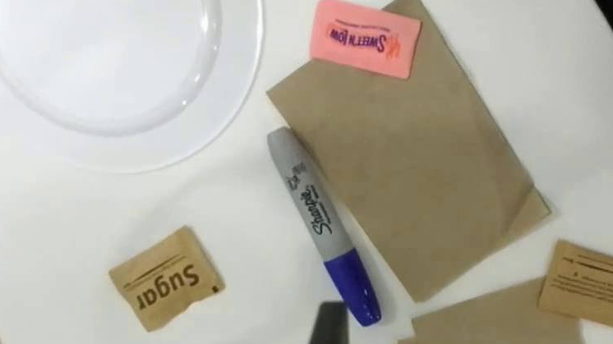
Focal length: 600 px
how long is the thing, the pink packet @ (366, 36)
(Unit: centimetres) 6.2 cm
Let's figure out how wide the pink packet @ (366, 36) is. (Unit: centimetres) 3.5 cm
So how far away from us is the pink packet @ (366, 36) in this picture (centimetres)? 36.1 cm
